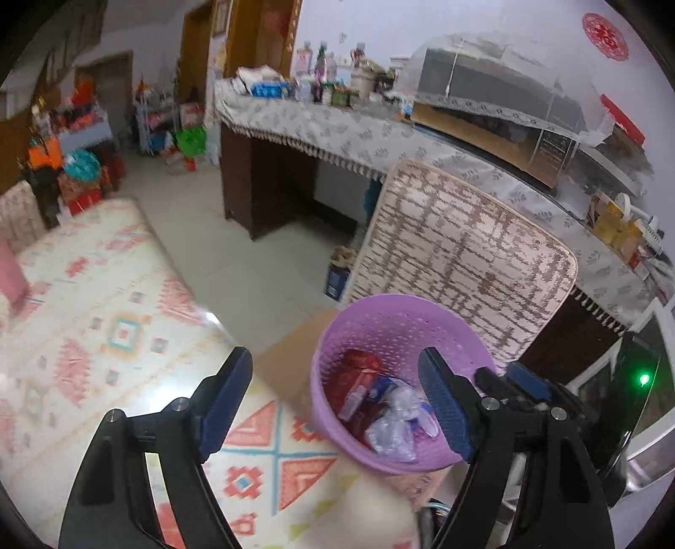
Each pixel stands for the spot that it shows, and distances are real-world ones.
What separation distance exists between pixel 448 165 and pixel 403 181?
305 millimetres

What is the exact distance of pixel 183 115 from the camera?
243.6 cm

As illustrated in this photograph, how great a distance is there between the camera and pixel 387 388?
0.345 metres

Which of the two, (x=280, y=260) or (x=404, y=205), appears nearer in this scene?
(x=404, y=205)

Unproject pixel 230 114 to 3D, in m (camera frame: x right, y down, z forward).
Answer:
(-0.576, -0.915, 1.122)

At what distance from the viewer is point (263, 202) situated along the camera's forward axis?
4.861 feet

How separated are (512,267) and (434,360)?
0.389 meters

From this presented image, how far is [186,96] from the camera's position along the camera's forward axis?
2441mm

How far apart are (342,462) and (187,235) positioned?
69.85 inches

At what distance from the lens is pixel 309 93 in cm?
84.9

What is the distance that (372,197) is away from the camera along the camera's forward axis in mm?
1205

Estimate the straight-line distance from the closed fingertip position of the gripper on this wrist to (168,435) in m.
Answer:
0.092

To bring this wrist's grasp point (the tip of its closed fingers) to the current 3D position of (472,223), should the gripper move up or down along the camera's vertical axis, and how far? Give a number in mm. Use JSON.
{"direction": "up", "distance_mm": 136}

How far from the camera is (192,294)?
0.953 ft

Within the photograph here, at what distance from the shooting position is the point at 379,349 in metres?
0.380

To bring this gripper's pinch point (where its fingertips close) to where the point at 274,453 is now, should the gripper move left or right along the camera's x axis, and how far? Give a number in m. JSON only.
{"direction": "left", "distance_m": 0.052}

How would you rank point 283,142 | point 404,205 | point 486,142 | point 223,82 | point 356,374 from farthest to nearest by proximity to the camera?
point 223,82 > point 283,142 > point 486,142 > point 404,205 > point 356,374

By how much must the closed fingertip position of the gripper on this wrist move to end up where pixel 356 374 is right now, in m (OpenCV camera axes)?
(0.026, 0.080, 0.176)

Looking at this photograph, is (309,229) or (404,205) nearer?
(404,205)

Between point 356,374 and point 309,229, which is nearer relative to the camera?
point 356,374

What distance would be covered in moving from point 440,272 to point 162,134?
3903 mm

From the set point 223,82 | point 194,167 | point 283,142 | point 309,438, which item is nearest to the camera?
point 309,438

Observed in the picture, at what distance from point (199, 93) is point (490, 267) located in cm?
364.2

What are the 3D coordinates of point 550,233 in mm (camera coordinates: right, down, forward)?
(373, -83, 331)

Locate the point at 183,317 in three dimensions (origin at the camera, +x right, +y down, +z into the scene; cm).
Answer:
(-17.6, 4.2, 26.1)

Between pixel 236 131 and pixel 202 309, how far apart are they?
1.278 metres

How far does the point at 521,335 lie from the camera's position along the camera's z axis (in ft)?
1.308
